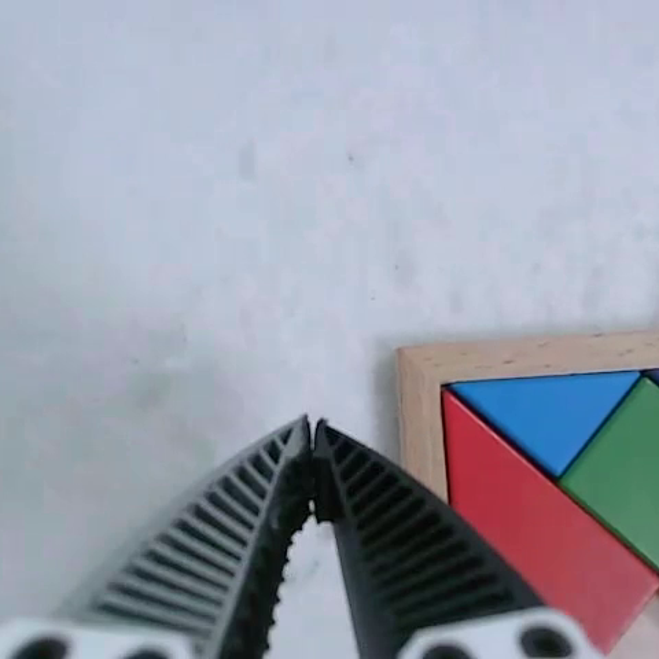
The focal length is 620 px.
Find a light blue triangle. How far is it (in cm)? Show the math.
Location: (548, 415)
Edge pixels: (544, 376), (551, 473)
Size in pixels = √((551 − 544)² + (473 − 376)²) = 97 px
Actual size ≈ 2.3 cm
Depth = focal length × actual size / size in pixels = 620 × 2.3 / 97 = 14.7 cm
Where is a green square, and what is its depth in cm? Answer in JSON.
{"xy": [655, 477], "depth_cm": 14.7}
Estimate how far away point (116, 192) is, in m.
0.17
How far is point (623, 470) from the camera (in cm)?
14.7
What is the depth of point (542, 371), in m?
0.15
